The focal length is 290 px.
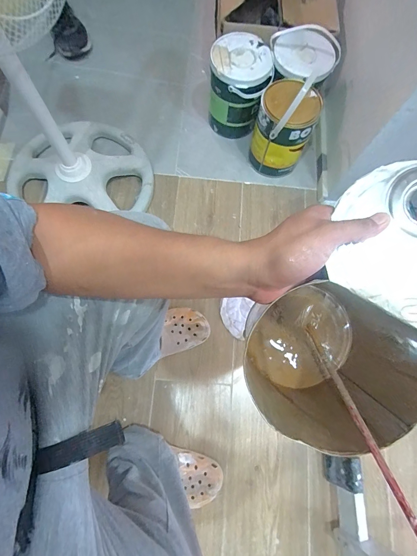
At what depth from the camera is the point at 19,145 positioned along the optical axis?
92.5 cm

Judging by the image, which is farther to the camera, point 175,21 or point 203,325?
point 175,21

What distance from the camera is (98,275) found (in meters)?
0.277

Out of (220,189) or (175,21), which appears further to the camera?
(175,21)

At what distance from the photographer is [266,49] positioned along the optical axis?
0.824m

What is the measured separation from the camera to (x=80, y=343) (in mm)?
340

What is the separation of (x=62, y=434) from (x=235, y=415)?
52.6 cm

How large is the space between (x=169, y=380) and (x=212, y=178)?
630 mm

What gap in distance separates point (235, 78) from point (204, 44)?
42.7cm

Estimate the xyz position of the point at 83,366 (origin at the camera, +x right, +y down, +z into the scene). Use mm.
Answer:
(-144, 102, 340)

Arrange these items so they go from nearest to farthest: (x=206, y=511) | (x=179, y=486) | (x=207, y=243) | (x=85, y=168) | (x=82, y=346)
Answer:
(x=207, y=243) → (x=82, y=346) → (x=179, y=486) → (x=206, y=511) → (x=85, y=168)

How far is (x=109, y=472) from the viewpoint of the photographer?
59.7 cm

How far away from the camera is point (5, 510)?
25.6 centimetres

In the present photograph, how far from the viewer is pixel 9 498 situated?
26.1 centimetres

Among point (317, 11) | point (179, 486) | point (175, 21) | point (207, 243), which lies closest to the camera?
point (207, 243)

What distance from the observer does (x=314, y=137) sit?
1009 millimetres

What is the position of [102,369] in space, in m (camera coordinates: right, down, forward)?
(-0.130, 0.111, 0.358)

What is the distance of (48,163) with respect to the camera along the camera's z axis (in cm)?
83.9

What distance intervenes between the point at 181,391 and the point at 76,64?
1.179 m

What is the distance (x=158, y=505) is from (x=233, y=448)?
1.055 feet

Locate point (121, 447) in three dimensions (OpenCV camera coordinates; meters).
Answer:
(-0.193, 0.376, 0.652)

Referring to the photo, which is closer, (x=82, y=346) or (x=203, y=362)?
(x=82, y=346)

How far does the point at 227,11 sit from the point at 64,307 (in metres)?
0.964
